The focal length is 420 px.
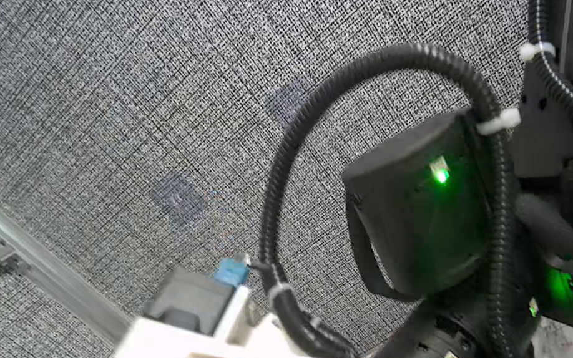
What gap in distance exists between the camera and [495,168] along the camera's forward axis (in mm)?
168

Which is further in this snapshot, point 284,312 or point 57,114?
point 57,114

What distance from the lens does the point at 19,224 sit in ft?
2.567

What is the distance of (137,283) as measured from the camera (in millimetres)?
776

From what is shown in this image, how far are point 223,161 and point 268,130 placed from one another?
82 millimetres

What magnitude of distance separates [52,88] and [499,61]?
59.4cm

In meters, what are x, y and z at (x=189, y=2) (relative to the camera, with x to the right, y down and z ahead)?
(-0.105, -0.193, 0.592)

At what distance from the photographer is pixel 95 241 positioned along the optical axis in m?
0.762

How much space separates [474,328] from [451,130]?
0.086m

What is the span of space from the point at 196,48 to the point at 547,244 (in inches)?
20.47

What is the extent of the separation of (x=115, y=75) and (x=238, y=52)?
17.1cm

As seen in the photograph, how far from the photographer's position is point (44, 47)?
2.178 feet

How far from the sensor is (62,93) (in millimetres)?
681

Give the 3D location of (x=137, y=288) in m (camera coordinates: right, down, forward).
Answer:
(-0.244, 0.183, 0.779)

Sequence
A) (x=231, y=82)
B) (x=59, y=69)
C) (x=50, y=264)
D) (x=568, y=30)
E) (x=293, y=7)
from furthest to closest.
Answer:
(x=50, y=264)
(x=59, y=69)
(x=231, y=82)
(x=293, y=7)
(x=568, y=30)

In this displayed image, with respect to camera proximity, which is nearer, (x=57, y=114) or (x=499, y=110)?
(x=499, y=110)

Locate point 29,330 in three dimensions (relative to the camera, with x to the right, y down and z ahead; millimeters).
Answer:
(-384, 228, 730)

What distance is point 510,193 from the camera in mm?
167

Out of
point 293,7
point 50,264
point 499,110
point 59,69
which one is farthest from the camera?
point 50,264

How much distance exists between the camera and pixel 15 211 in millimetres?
777

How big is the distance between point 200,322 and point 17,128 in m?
0.643

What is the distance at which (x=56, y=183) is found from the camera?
73.8 centimetres
